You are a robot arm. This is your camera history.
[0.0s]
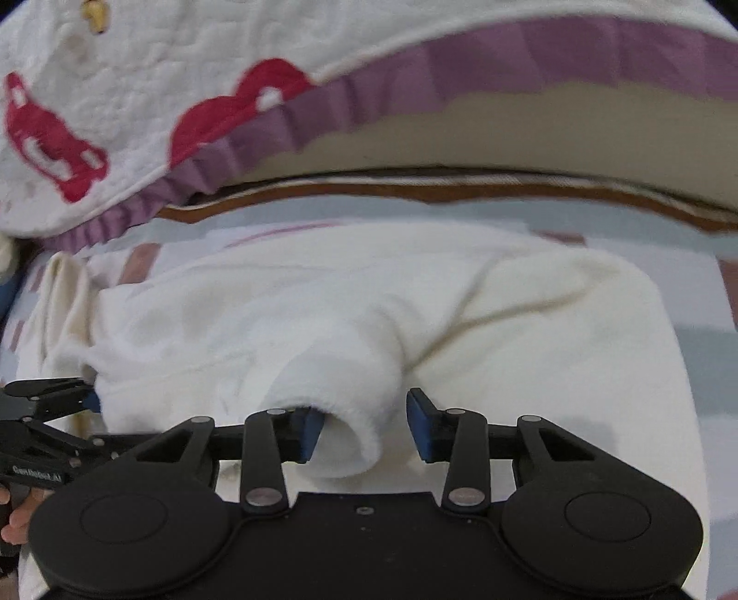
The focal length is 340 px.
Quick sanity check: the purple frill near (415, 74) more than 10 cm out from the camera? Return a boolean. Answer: true
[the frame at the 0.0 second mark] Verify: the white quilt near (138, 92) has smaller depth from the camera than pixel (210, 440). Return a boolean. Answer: false
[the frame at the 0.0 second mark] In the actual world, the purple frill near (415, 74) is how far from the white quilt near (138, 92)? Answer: 24.9 cm
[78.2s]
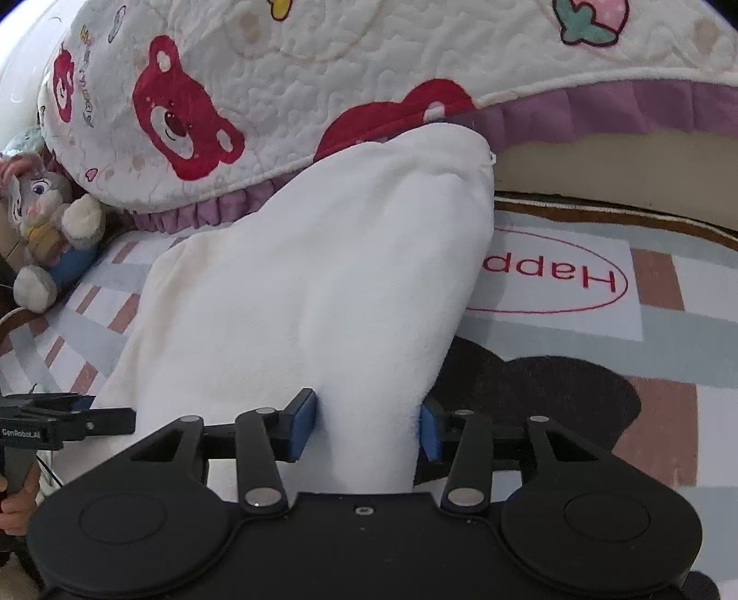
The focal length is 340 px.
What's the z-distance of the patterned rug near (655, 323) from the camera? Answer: 17.4 cm
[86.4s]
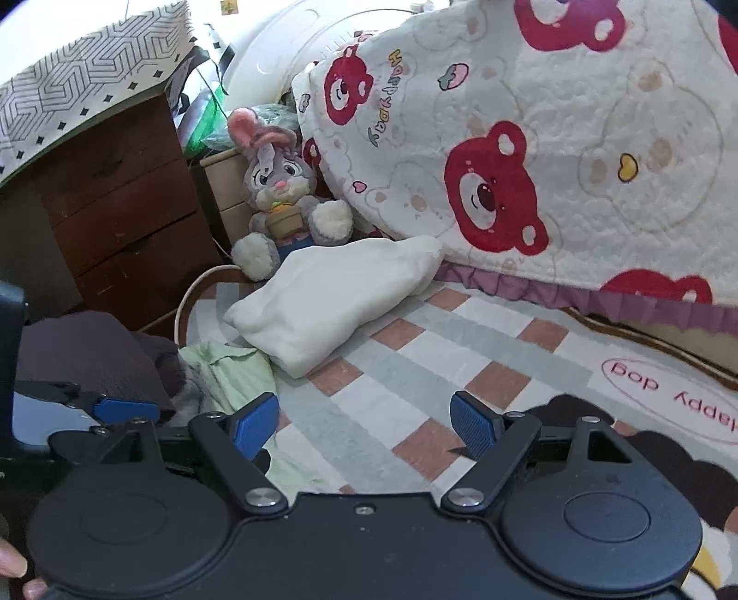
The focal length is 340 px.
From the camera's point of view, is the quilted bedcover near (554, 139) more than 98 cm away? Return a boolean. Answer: false
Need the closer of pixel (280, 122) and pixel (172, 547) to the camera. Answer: pixel (172, 547)
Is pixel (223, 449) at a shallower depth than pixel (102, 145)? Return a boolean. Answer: true
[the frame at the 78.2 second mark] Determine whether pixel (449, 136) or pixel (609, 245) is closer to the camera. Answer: pixel (449, 136)
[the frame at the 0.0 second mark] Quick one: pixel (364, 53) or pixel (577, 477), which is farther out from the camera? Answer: pixel (364, 53)
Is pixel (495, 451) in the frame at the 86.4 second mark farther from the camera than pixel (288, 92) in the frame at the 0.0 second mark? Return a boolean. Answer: false
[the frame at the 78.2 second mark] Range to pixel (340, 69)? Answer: 26.5 cm
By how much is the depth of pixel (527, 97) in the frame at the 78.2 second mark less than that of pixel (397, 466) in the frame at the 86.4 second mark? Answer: 15.3 cm
